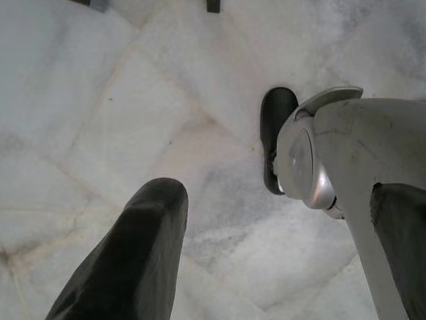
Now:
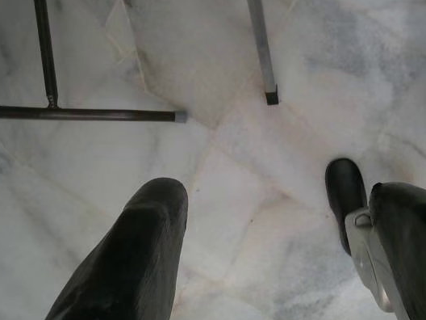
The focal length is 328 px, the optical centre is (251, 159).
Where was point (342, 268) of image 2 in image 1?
[260, 206]
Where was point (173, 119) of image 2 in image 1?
[88, 2]
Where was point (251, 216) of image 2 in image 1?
[170, 138]
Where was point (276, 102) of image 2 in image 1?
[217, 10]
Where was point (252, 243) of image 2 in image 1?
[168, 168]
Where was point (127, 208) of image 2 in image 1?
on the gripper
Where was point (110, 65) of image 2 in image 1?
out of view
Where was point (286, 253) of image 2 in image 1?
[204, 183]
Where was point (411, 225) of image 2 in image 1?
on the gripper
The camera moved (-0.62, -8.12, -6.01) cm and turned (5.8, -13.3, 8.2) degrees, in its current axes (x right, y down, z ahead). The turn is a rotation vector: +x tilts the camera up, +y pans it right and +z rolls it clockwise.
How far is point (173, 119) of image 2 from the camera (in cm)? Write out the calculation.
Same point in image 1: (88, 2)
Lens distortion: small
With the camera's turn undone = (88, 2) rotated by (-5.8, 13.3, -8.2) degrees = (163, 69)
Parallax in y = 69 - 119 = -50 px
Pixels from centre = 69 - 159 = -90 px
Depth = (focal length * move down - pixels from centre * move ahead) / parallax = (328 * (-8.12) - (-90) * (-6.01)) / (-50) = (-2663.36 - 540.9) / (-50) = -3204.26 / (-50) = 64.1 cm
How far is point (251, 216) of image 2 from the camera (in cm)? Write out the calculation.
Same point in image 1: (170, 138)
Lens distortion: small
With the camera's turn undone = (170, 138) rotated by (-5.8, 13.3, -8.2) degrees = (248, 177)
Parallax in y = 177 - 216 = -39 px
Pixels from centre = 177 - 159 = 18 px
Depth = (focal length * move down - pixels from centre * move ahead) / parallax = (328 * (-8.12) - 18 * (-6.01)) / (-39) = (-2663.36 - (-108.18)) / (-39) = -2555.18 / (-39) = 65.5 cm
